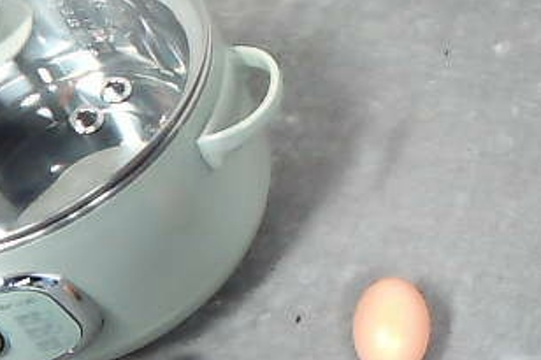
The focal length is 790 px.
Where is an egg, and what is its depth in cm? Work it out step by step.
Location: (394, 325)
Edge pixels: (352, 329), (432, 329)
Size in pixels = 432 − 352 = 80 px
Real size ≈ 4.4 cm
Depth = focal length × real size / size in pixels = 790 × 4.4 / 80 = 43.5 cm
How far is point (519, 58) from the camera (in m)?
0.564
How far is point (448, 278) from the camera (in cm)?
46.9
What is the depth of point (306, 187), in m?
0.529
